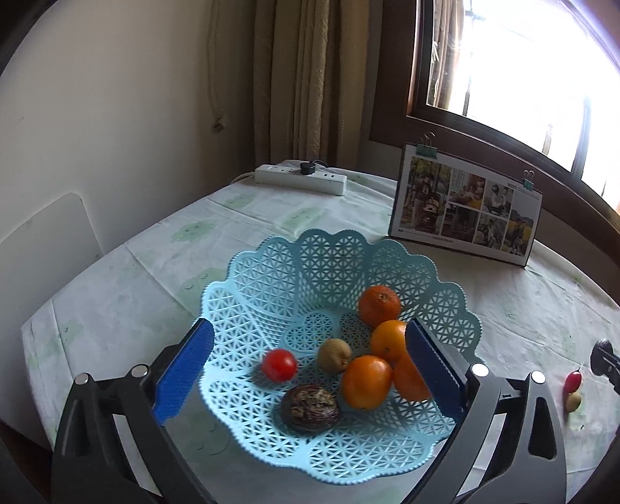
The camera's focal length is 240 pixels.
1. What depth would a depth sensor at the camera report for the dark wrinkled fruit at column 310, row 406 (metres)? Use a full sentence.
Relative to the camera, the dark wrinkled fruit at column 310, row 406 sits at a depth of 0.125 metres.
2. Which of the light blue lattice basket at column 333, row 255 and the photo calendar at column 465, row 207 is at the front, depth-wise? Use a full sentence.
Of the two, the light blue lattice basket at column 333, row 255 and the photo calendar at column 465, row 207, the one nearest the camera is the light blue lattice basket.
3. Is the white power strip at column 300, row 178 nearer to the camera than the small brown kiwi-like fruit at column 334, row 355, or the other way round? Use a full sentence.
Of the two, the small brown kiwi-like fruit at column 334, row 355 and the white power strip at column 300, row 178, the one nearest the camera is the small brown kiwi-like fruit.
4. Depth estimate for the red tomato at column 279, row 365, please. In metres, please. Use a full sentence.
The distance from the camera to the red tomato at column 279, row 365 is 0.154 metres.
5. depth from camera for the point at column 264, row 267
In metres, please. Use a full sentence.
The point at column 264, row 267 is at a depth of 0.216 metres.
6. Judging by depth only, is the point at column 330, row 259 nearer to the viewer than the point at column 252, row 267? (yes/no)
no
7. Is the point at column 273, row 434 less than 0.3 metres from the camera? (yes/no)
yes
